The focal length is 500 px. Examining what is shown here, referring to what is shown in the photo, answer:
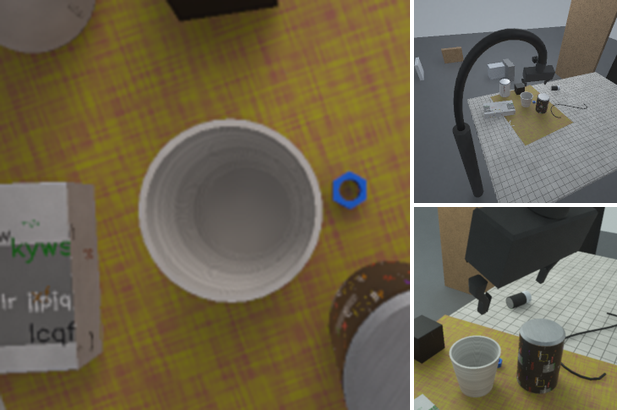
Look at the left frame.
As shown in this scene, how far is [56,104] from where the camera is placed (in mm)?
323

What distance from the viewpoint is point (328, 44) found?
11.48 inches

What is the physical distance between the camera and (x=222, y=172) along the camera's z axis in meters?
0.30

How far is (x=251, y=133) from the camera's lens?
0.760 feet
